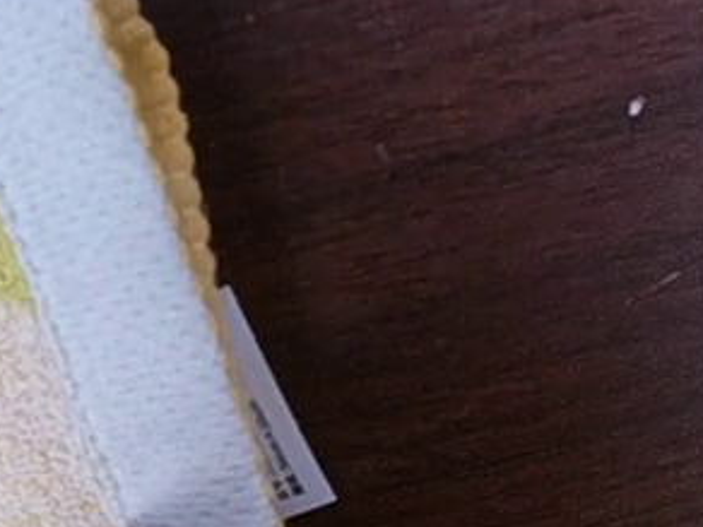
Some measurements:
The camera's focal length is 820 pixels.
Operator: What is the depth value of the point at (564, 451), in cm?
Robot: I'd estimate 9.2 cm.
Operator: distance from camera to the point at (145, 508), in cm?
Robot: I'd estimate 8.3 cm.
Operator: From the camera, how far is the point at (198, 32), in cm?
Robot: Looks like 8.8 cm.
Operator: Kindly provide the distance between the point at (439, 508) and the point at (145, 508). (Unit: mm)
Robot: Around 34 mm.
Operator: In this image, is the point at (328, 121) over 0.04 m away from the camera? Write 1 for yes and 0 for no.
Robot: 1
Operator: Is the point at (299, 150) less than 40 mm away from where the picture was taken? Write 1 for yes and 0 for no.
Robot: 0
